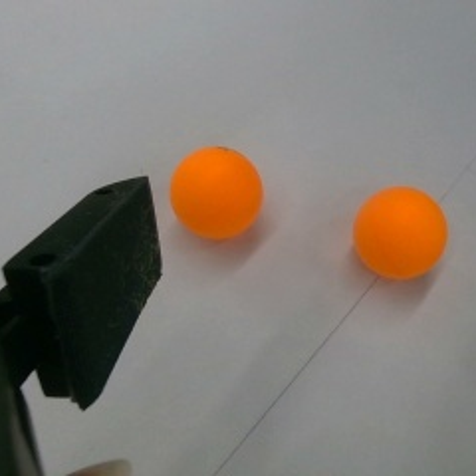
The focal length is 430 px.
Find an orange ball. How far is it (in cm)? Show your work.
Location: (217, 181)
Opposite edges: (184, 160), (248, 225)
Size in the image = √((248 − 184)² + (225 − 160)²) = 91 px
True size ≈ 3.7 cm
Depth = focal length × true size ÷ size in the image = 430 × 3.7 ÷ 91 = 17.5 cm
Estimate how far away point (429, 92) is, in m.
0.268
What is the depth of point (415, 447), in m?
0.164
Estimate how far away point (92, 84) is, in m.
0.237
